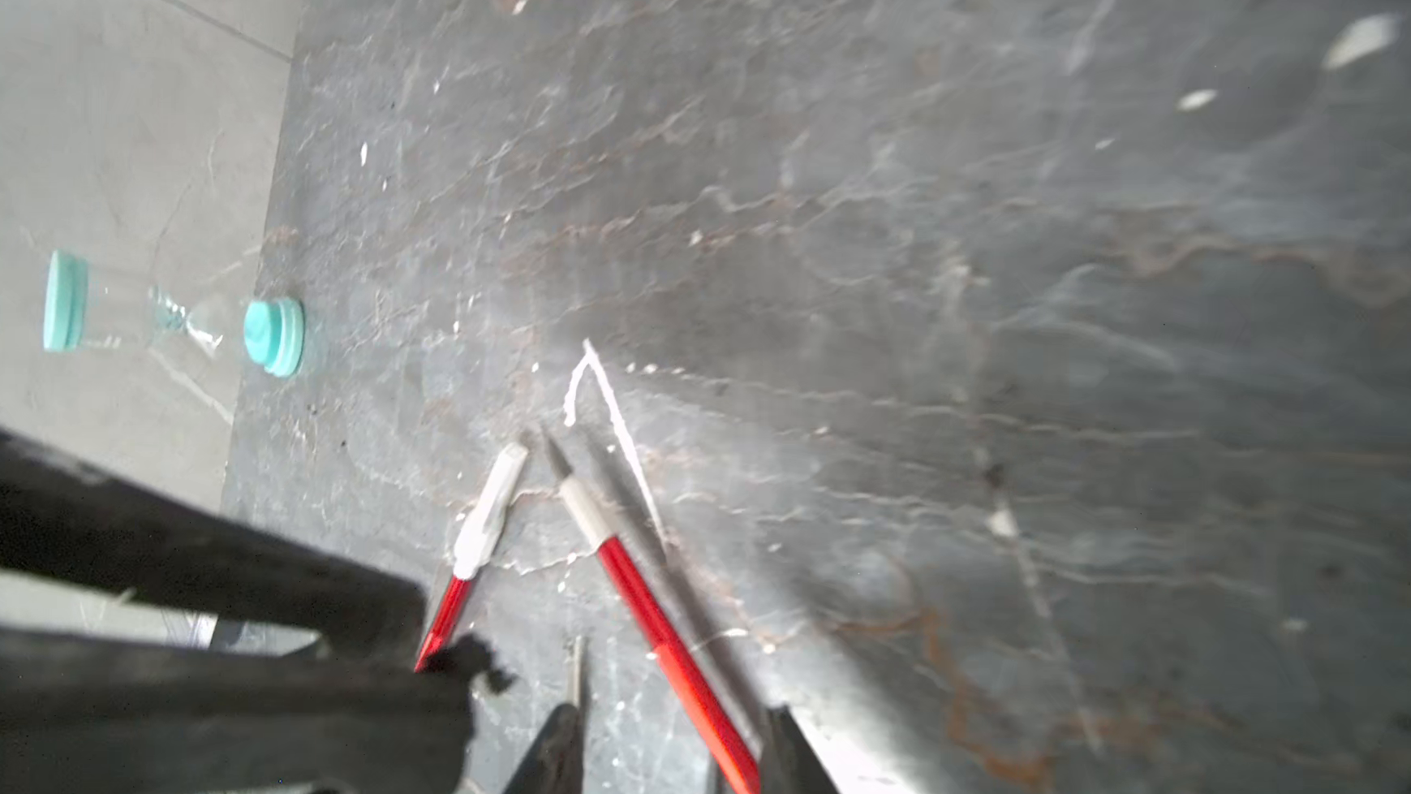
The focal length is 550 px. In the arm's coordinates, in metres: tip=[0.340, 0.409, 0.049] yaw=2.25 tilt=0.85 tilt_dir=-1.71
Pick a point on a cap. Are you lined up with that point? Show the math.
Cap: at (276, 320)
Spot straight below the gripper: (773, 680)
Gap right in the picture ≈ -0.303 m
Gap up in the picture ≈ 0.126 m
Picture right, in the arm's axes = (cos(yaw), sin(yaw)) = (cos(2.25), sin(2.25)) = (-0.628, 0.778)
Picture up, in the arm's axes = (-sin(yaw), cos(yaw)) = (-0.778, -0.628)
Move = gap right × picture right + gap up × picture up = -0.303 × (-0.628, 0.778) + 0.126 × (-0.778, -0.628) = (0.092, -0.315) m
Goal = tip + move = (0.340, 0.409) + (0.092, -0.315) = (0.432, 0.094) m
Distance to move = √(0.092² + (-0.315)²) = 0.328 m
Lined up (within 0.02 m)? 0.328 ≥ 0.02, so no
